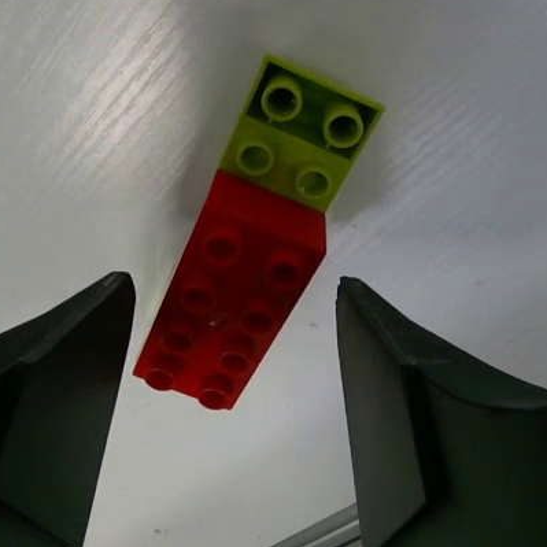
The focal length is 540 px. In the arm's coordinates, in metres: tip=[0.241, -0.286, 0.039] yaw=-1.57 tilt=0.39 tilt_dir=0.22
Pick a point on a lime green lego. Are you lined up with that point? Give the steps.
Lime green lego: pixel (303, 128)
Spot straight below the gripper: (227, 287)
Offset right in the image ~ 0.018 m
Offset up in the image ~ 0.045 m
Image right, in the arm's axes = (cos(yaw), sin(yaw)) = (cos(-1.57), sin(-1.57)) = (0.001, -1.000)
Image up, in the arm's axes = (-sin(yaw), cos(yaw)) = (1.000, 0.001)
Move = offset right * image right + offset up * image up = 0.018 * (0.001, -1.000) + 0.045 * (1.000, 0.001) = (0.045, -0.018) m
Target = tip + move = (0.241, -0.286) + (0.045, -0.018) = (0.286, -0.304) m
Length of the move = sqrt(0.045**2 + (-0.018)**2) = 0.048 m
Lined up (within 0.02 m)? 0.048 >= 0.02, so no
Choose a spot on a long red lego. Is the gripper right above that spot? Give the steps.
Long red lego: pixel (236, 305)
Spot straight below the gripper: (227, 287)
Offset right in the image ~ 0.004 m
Offset up in the image ~ 0.003 m
Image right, in the arm's axes = (cos(yaw), sin(yaw)) = (cos(-1.57), sin(-1.57)) = (0.001, -1.000)
Image up, in the arm's axes = (-sin(yaw), cos(yaw)) = (1.000, 0.001)
Move = offset right * image right + offset up * image up = 0.004 * (0.001, -1.000) + 0.003 * (1.000, 0.001) = (0.003, -0.004) m
Target = tip + move = (0.241, -0.286) + (0.003, -0.004) = (0.244, -0.290) m
Length of the move = sqrt(0.003**2 + (-0.004)**2) = 0.005 m
Lined up (within 0.02 m)? 0.005 < 0.02, so yes
